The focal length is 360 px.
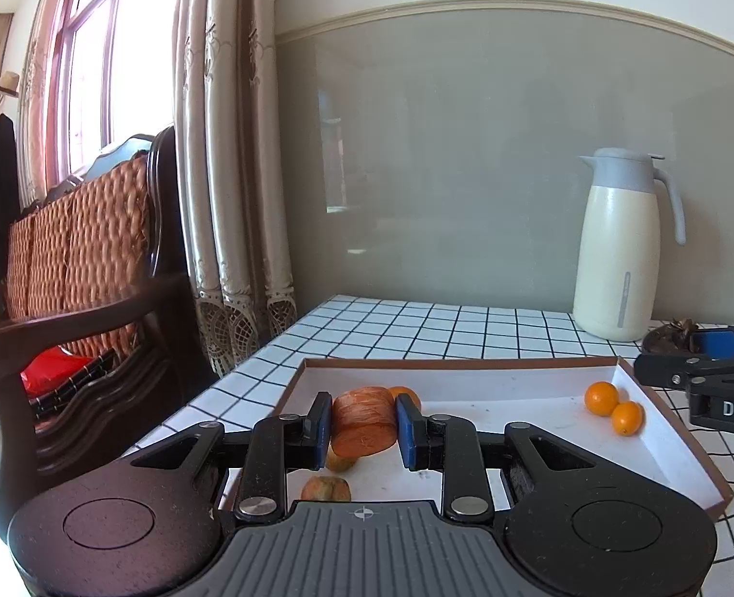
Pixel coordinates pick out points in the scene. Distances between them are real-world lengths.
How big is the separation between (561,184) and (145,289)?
770 millimetres

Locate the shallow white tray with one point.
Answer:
(673,469)

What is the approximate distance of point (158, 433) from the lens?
295 mm

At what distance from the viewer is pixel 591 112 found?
18.00 inches

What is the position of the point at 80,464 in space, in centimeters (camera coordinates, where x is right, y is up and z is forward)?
(-50.3, -28.4, 43.0)

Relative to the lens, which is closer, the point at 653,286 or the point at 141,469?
the point at 141,469

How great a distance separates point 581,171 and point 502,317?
0.284 meters

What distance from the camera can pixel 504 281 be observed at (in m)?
0.597

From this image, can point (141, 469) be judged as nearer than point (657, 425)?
Yes

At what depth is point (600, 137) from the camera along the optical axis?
0.465m

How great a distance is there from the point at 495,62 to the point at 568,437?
1.881 ft

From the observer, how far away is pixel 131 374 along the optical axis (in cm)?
61.7

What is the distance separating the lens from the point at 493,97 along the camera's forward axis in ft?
1.685

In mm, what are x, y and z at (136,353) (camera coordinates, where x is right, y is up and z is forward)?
(-486, -112, 644)

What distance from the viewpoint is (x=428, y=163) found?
587 mm

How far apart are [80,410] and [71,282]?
522mm

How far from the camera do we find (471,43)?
0.493m

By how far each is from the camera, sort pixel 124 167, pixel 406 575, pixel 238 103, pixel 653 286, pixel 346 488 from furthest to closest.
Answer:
pixel 124 167
pixel 238 103
pixel 653 286
pixel 346 488
pixel 406 575
